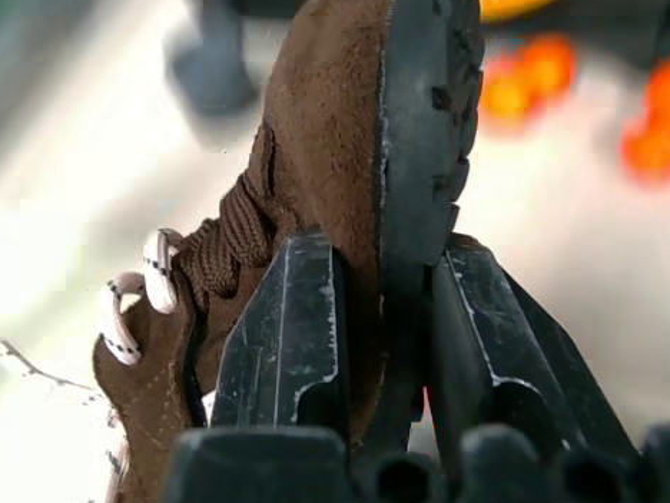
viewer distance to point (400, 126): 8.3 cm
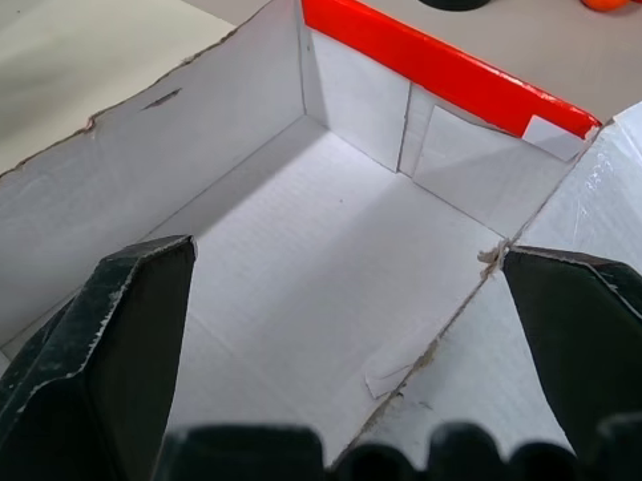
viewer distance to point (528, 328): 9.5 cm
